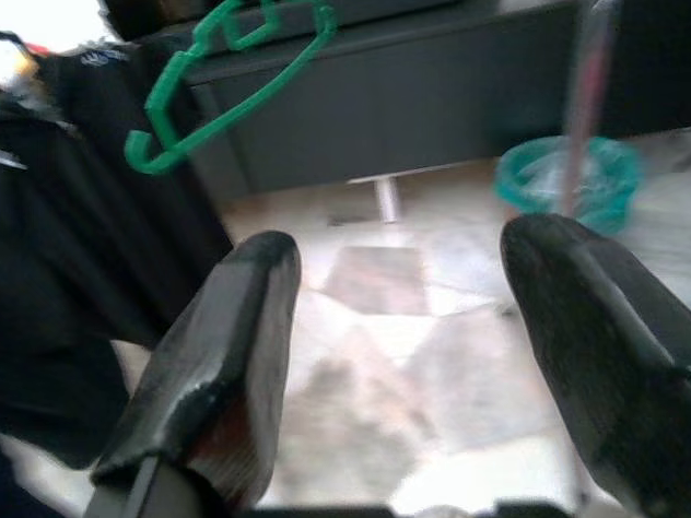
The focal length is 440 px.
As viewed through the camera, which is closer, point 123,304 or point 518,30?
point 123,304

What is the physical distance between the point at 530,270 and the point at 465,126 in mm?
933

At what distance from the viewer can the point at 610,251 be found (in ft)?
0.234

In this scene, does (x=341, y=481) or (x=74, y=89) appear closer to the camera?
(x=74, y=89)

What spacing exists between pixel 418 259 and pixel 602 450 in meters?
1.013

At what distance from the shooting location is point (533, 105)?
0.907m

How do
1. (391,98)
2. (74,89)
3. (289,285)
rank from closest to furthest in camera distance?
(289,285) < (74,89) < (391,98)

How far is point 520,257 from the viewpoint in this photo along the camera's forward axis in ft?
0.299

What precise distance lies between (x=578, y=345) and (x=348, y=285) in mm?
985

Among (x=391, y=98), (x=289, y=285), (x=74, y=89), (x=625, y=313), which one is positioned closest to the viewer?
(x=625, y=313)

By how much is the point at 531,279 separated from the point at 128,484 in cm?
7.6

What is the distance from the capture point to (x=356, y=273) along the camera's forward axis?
1.078 m

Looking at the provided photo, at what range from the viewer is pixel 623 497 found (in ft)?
0.212

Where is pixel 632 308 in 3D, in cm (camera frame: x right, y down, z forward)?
(4.0, 0.7, 6.1)

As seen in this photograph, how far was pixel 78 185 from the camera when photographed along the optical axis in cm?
48.0

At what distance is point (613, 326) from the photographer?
62 mm

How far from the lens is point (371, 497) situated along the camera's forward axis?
718mm

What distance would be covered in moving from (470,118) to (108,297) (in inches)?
30.40

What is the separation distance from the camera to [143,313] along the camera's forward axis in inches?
22.34

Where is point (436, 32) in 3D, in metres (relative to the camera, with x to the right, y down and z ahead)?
(0.176, -0.436, 0.826)

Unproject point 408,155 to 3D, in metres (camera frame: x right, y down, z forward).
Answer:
(0.146, -0.238, 0.998)

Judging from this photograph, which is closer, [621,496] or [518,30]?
[621,496]
